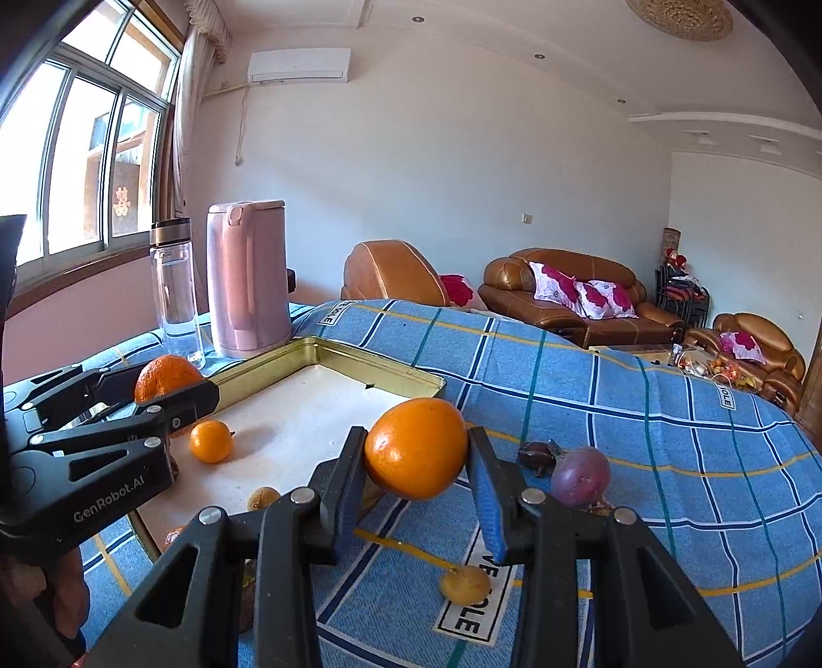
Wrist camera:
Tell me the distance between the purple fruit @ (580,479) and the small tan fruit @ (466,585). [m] about 0.118 m
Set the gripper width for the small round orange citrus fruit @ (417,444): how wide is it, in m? about 0.035 m
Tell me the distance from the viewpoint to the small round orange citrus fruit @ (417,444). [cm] about 9.8 cm
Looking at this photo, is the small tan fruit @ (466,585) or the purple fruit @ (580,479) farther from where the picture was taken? the purple fruit
